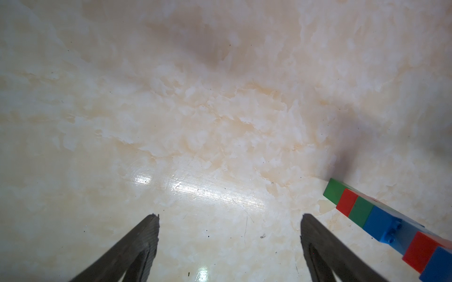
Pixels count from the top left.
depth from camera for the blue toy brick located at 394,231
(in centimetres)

17.4

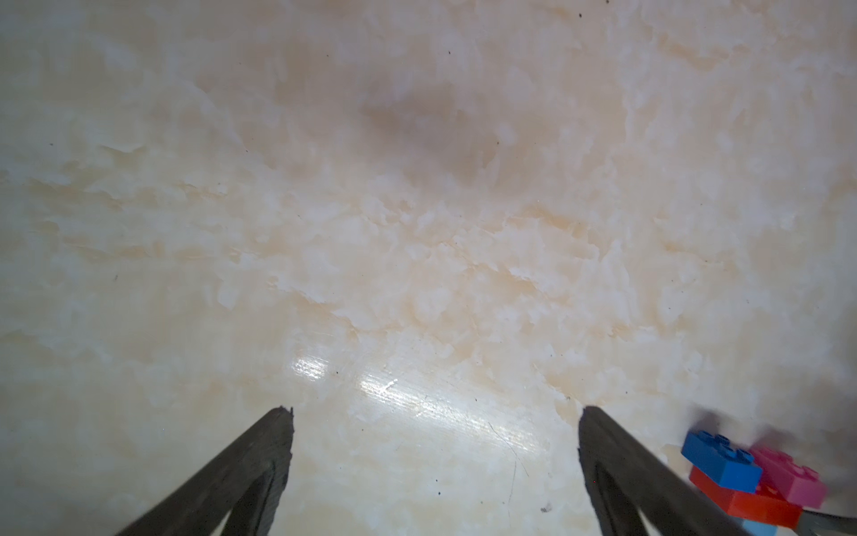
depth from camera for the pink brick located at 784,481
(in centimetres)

22.7

